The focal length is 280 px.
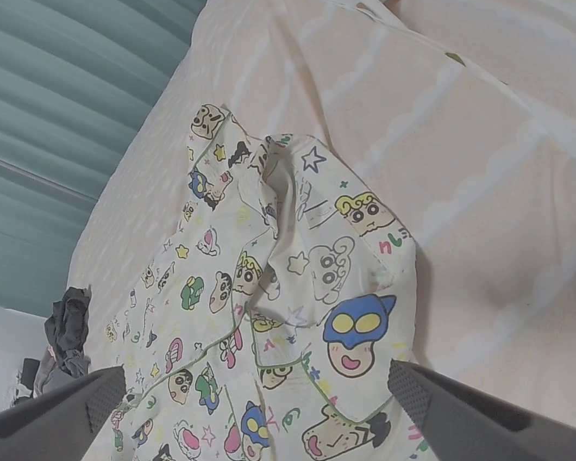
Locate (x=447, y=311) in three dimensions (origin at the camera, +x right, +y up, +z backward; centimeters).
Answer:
(10.0, -5.0, -16.3)

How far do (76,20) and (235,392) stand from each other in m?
1.703

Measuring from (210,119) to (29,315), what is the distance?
302.6 cm

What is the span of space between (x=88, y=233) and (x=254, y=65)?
53.90 inches

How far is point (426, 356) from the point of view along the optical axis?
0.163 metres

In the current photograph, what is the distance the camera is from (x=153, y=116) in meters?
1.034

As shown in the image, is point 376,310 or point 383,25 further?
point 383,25

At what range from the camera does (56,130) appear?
4.067ft

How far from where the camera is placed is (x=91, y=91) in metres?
1.210

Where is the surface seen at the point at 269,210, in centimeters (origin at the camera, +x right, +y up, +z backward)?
(-1.7, 1.9, -26.2)

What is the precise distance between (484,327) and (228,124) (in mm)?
361

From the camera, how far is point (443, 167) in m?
0.186

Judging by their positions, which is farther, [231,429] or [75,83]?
[75,83]

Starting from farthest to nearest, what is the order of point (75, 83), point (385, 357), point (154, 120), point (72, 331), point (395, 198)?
1. point (75, 83)
2. point (154, 120)
3. point (72, 331)
4. point (395, 198)
5. point (385, 357)

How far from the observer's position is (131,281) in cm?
54.7

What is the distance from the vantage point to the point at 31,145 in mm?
1210

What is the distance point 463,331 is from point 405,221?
83mm

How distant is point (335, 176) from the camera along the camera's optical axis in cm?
24.7

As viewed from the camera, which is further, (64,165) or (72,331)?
(64,165)

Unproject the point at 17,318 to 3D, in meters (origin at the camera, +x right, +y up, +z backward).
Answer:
(-2.526, -0.854, -1.854)

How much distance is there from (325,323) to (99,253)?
1034 millimetres

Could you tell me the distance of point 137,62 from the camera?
1.226m

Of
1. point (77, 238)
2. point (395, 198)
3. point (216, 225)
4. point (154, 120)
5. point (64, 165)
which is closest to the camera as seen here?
point (395, 198)
